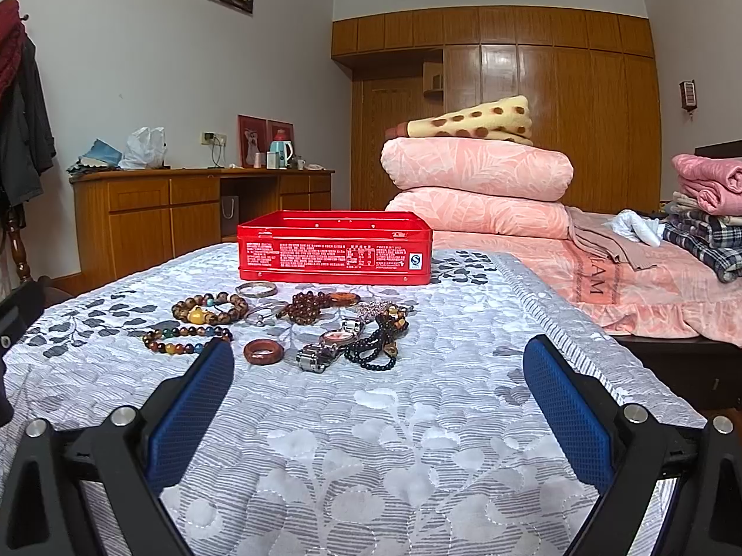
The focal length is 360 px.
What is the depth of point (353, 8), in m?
3.760
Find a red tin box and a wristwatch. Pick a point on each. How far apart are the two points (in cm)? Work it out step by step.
Red tin box: at (334, 247), depth ≈ 43.0 cm
Wristwatch: at (326, 347), depth ≈ 25.6 cm
Difference in the image plane ≈ 7.0 cm
Depth difference = 43.0 - 25.6 = 17.4 cm
Straight-line distance = √(difference in the image plane² + depth difference²) = √(7.0² + 17.4²) = 18.8 cm
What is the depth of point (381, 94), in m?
4.333
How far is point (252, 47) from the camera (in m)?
2.702
